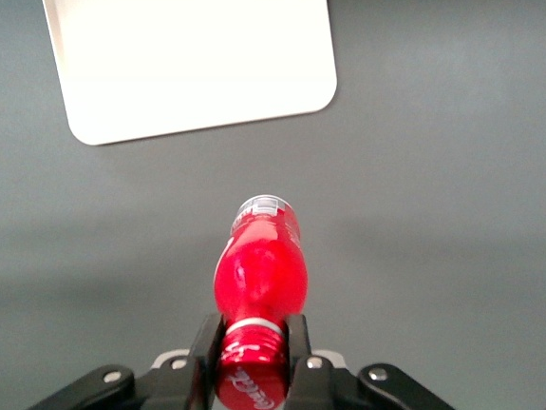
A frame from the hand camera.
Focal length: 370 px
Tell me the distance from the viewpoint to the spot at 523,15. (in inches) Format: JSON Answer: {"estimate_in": 19.4}
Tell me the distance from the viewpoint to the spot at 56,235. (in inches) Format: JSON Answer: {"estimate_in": 21.4}
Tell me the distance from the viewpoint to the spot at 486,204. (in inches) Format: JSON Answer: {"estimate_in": 20.6}
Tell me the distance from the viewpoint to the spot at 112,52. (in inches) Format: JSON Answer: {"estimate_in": 20.0}
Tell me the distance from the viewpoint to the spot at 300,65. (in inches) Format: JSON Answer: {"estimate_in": 19.8}
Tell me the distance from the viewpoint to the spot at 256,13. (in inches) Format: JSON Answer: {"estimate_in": 19.6}
